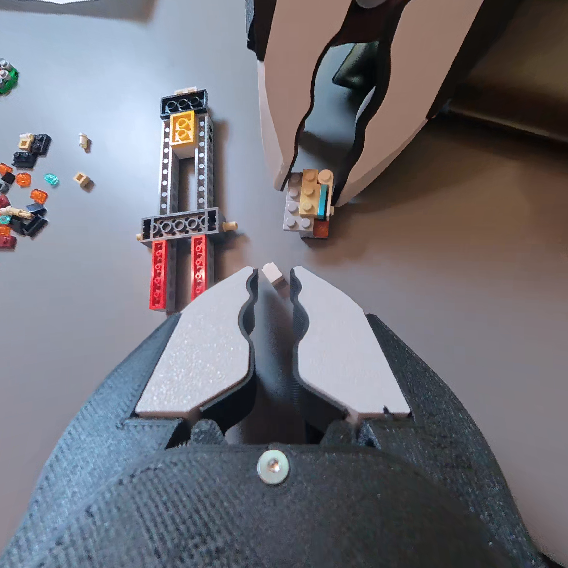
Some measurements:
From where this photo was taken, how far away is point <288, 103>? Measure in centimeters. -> The camera is 11.6 cm from point <288, 103>.
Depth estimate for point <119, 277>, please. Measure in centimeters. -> Depth: 16.4 cm.
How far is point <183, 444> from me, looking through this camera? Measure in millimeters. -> It's about 61 mm away.
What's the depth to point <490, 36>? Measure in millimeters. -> 102 mm from the camera.
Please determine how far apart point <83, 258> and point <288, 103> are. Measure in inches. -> My estimate is 6.2 in.
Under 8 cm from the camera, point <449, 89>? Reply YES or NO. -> NO
